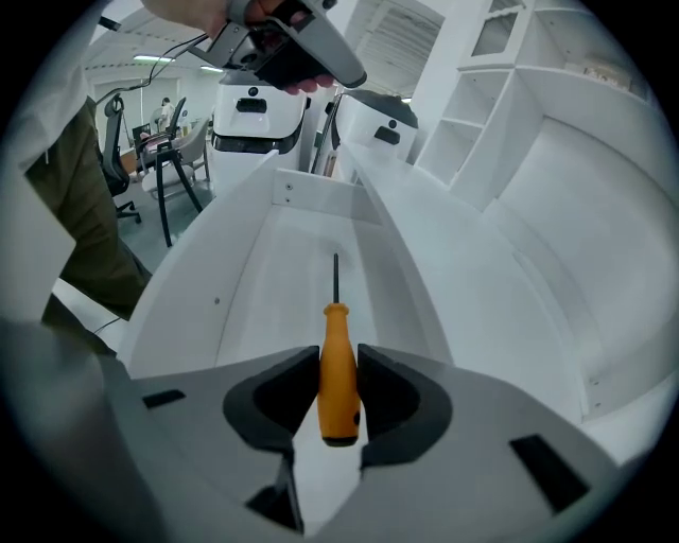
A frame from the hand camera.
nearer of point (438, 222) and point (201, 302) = point (201, 302)
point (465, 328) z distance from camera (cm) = 8.5
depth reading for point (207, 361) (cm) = 11.3
